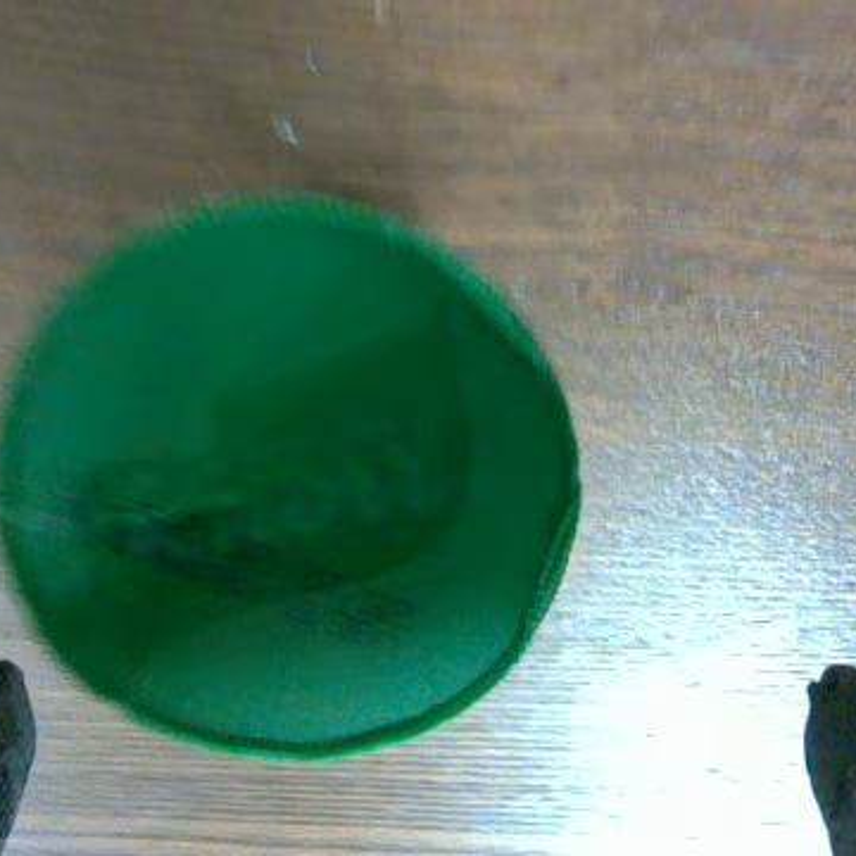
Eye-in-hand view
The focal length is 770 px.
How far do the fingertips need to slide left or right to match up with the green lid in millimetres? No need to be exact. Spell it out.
Fourteen millimetres to the left
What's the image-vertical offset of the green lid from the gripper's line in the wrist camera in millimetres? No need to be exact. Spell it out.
Twenty-six millimetres up
